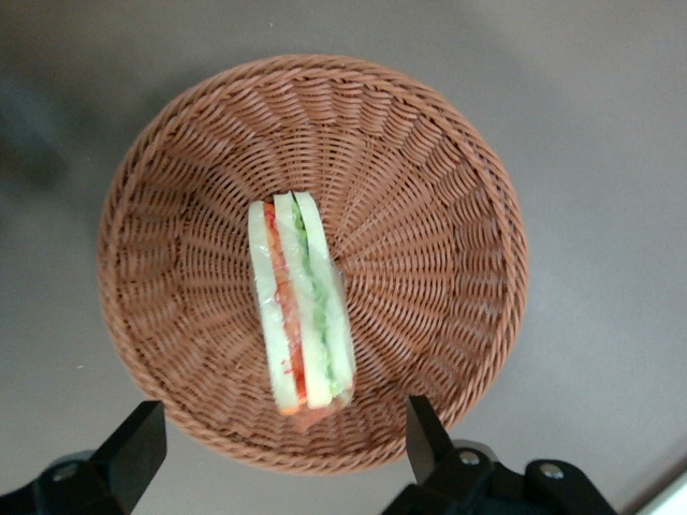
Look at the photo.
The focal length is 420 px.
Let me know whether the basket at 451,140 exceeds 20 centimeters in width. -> Yes.
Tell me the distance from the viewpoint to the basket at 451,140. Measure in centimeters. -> 27
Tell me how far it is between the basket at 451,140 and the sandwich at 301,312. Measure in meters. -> 0.15
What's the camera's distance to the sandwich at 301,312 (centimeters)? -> 25
